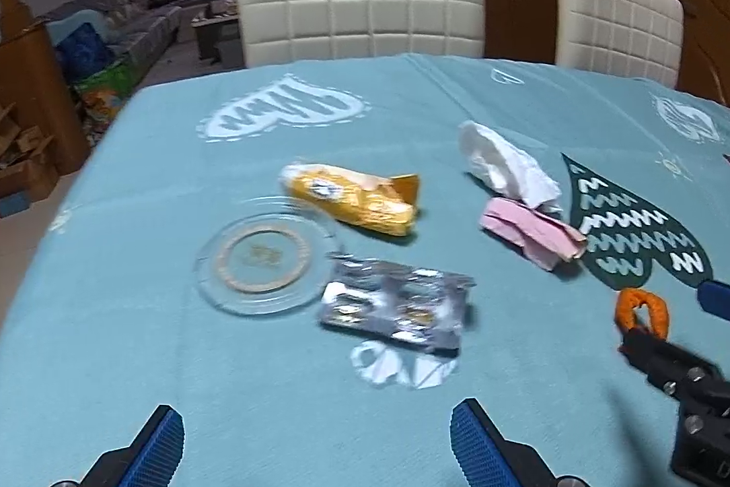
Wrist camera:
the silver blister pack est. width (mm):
41
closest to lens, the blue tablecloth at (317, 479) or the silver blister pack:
blue tablecloth
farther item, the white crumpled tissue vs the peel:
white crumpled tissue
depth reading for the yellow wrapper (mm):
242
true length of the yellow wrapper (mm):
82
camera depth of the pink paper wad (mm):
217
